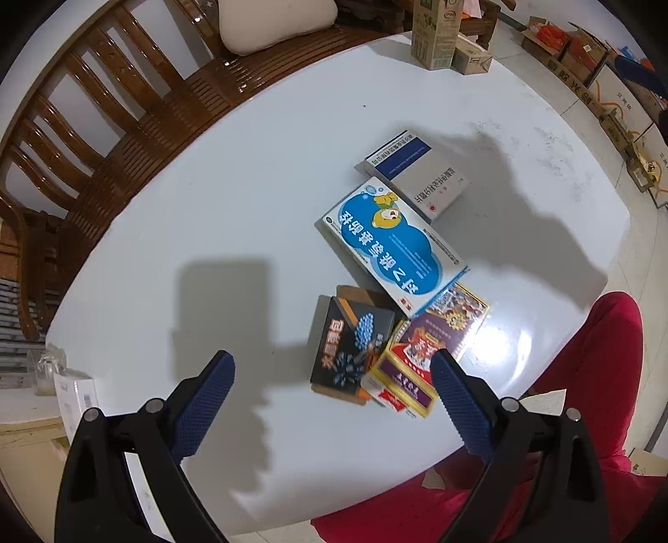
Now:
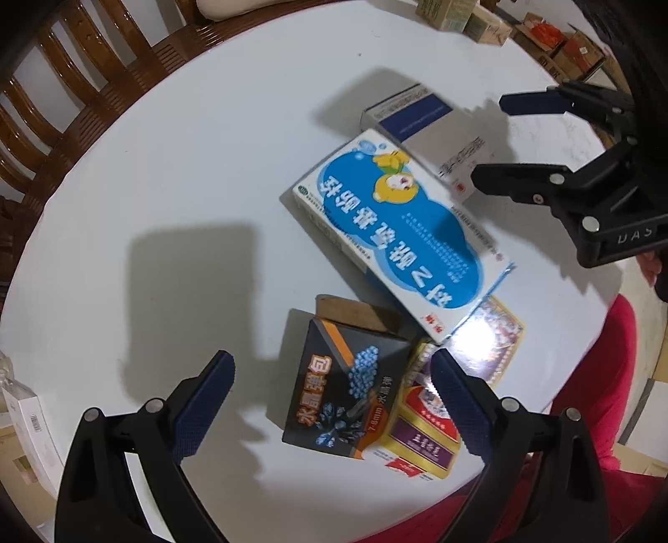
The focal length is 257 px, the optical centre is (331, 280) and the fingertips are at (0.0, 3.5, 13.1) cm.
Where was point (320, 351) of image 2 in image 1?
[337, 317]
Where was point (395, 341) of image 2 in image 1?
[384, 310]
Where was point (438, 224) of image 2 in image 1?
[413, 241]
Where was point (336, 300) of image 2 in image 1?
[348, 287]
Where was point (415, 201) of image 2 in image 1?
[398, 226]
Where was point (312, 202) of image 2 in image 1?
[334, 227]
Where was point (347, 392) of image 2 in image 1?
[354, 344]
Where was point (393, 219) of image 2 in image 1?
[383, 239]
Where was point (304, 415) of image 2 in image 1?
[326, 361]
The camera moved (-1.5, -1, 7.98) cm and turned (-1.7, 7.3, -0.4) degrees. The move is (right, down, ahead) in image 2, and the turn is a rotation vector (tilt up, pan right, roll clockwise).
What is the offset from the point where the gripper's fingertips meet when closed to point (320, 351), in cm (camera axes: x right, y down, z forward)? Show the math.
Same point in image 1: (337, 317)
Lens distortion: small
Corrected for the turn = (337, 317) rotated by (1.7, -7.3, 0.4) degrees = (304, 309)
Shift in y = 309 - 351 = -42 px
Pixels from centre = 309 - 280 = 29 px
Depth = (focal length · move down - pixels from centre · move ahead) / shift = (257 · (-1) - 29 · 7.98) / (-42) = (-257 - 231.42) / (-42) = -488.42 / (-42) = 11.6 cm
Right of the camera = (x - centre x) · depth / focal length = (320 - 331) · 11.6 / 257 = -0.5 cm
Down from the camera = (y - centre y) · depth / focal length = (351 - 280) · 11.6 / 257 = 3.2 cm
From the fingertips = (right, down, depth) - fingertips = (-0.5, 3.2, 11.6) - (0.0, 3.5, 13.1) = (-0.5, -0.3, -1.5) cm
Between the fingers? yes
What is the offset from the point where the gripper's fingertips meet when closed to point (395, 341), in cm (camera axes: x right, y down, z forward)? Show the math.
Same point in image 1: (384, 310)
Lens distortion: small
Corrected for the turn = (384, 310) rotated by (1.7, -7.3, 0.4) degrees = (350, 302)
Shift in x = 350 - 395 = -45 px
Pixels from centre = 350 - 331 = 19 px
Depth = (focal length · move right - pixels from centre · move ahead) / shift = (257 · (-1.5) - 19 · 7.98) / (-45) = (-385.5 - 151.62) / (-45) = -537.12 / (-45) = 11.9 cm
Right of the camera ≈ 3.1 cm
Down from the camera ≈ 3.0 cm
From the fingertips = (right, down, depth) - fingertips = (3.1, 3.0, 11.9) - (0.0, 3.5, 13.1) = (3.1, -0.5, -1.2) cm
Between the fingers? maybe
